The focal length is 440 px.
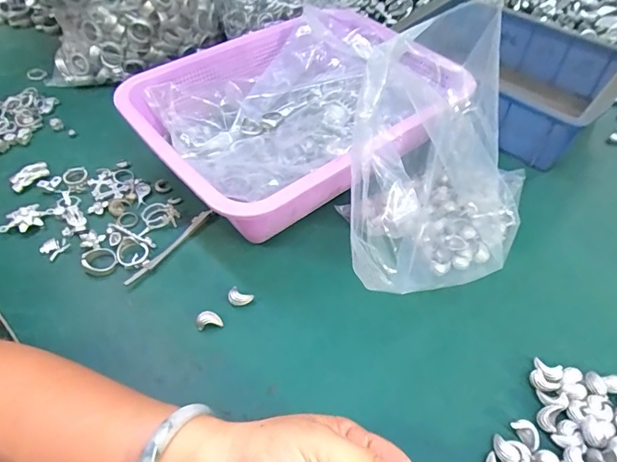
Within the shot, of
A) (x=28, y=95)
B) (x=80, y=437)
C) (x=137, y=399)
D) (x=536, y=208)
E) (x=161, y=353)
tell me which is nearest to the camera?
(x=80, y=437)

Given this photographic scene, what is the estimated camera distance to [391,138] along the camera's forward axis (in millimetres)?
368

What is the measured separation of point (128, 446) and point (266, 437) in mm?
77

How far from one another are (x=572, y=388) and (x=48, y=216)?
1.489 feet

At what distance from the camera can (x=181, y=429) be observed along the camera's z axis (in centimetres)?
23.8

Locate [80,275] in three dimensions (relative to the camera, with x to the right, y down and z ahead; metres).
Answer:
(-0.193, 0.038, 0.372)

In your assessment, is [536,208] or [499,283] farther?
[536,208]

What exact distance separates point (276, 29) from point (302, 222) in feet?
0.770

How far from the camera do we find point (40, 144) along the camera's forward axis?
469mm

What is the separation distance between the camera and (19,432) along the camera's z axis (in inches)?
9.43

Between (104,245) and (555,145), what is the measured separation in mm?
442

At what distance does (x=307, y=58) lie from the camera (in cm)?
47.7

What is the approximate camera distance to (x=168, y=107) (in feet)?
1.427

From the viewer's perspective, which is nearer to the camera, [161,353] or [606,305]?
[161,353]

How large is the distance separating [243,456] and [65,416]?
105 mm

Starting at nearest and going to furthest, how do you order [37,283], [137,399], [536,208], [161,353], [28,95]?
[137,399]
[161,353]
[37,283]
[536,208]
[28,95]

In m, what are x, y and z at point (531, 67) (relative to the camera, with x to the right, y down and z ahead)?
(0.287, -0.210, 0.559)

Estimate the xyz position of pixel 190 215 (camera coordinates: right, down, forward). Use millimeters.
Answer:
(-113, -15, 420)

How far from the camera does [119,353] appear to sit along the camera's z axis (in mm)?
331

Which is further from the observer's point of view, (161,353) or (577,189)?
(577,189)

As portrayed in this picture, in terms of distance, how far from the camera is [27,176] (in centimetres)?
43.3

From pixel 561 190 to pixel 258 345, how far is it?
0.347 m

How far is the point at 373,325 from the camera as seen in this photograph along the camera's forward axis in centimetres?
34.4
